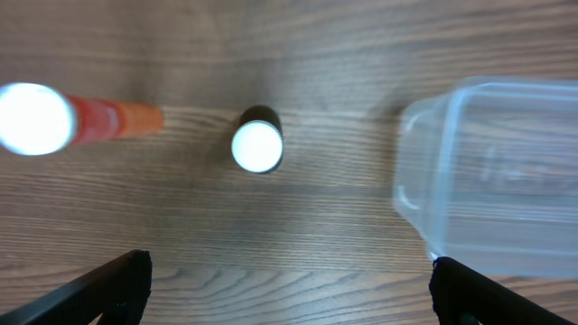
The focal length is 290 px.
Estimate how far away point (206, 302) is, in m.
0.30
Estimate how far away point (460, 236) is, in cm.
30.3
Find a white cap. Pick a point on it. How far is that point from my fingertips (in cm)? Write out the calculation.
Where the fingertips would meet: pixel (287, 267), depth ≈ 9.5 cm
White cap: pixel (257, 140), depth ≈ 16.6 cm
Forward = object depth - fingertip depth = 16.6 - 9.5 = 7.1 cm
Right of the fingertips ≈ -1.7 cm
Down from the fingertips ≈ -4.7 cm
Straight-line distance = √(forward² + right² + down²) = √(7.1² + (-1.7)² + (-4.7)²) = 8.7 cm
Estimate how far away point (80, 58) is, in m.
0.26
